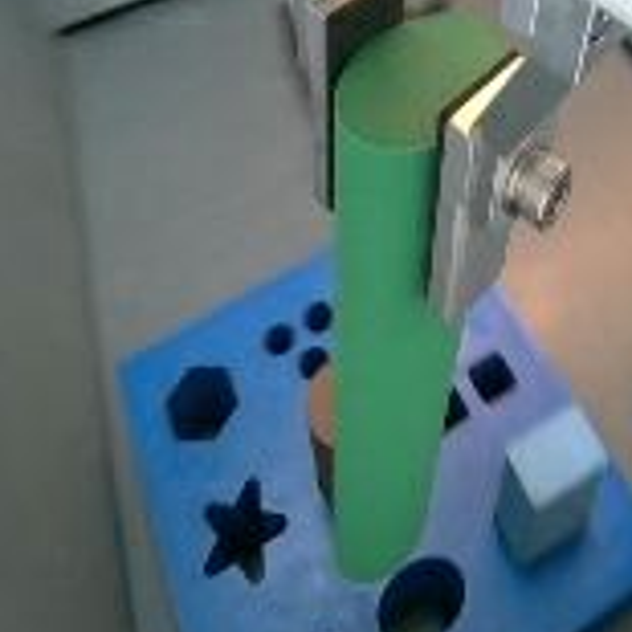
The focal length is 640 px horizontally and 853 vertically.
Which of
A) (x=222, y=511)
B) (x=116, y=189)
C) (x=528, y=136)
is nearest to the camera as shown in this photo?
(x=528, y=136)

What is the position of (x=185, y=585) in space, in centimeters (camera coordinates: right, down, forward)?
(-6.6, 10.3, 32.6)

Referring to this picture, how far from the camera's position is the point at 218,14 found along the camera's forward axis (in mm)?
666

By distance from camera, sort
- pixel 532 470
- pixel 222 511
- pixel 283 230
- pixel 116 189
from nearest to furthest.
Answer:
pixel 532 470 < pixel 222 511 < pixel 283 230 < pixel 116 189

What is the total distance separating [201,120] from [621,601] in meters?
0.450

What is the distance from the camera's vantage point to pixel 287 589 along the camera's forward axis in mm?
319

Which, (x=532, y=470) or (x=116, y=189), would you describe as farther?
(x=116, y=189)

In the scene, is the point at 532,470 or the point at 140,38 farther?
the point at 140,38

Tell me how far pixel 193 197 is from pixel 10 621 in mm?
290

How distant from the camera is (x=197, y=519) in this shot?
34.3 cm

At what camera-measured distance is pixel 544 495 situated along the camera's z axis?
0.272 metres

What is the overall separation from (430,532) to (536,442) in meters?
0.070

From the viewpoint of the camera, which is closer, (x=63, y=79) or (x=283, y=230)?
(x=283, y=230)

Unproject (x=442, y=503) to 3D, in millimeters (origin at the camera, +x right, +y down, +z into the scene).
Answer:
(67, 74, 330)

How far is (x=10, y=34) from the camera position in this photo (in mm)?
606

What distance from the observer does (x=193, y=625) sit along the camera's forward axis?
316 millimetres

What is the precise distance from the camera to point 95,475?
40.9 centimetres

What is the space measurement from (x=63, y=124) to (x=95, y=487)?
293 millimetres

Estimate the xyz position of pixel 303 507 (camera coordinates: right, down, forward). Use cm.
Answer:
(-0.6, 7.7, 33.9)

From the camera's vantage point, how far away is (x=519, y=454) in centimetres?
28.3

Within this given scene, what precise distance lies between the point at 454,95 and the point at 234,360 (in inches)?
10.93

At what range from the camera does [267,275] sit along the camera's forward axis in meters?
0.489

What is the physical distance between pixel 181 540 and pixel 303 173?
10.79 inches
